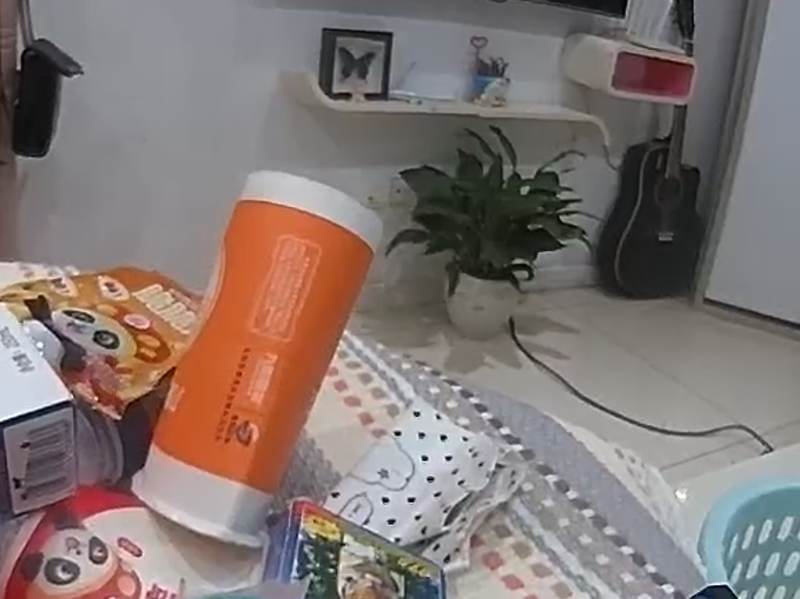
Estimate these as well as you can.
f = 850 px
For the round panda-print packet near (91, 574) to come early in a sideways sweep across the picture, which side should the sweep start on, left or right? left
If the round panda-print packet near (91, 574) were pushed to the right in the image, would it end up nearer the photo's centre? yes
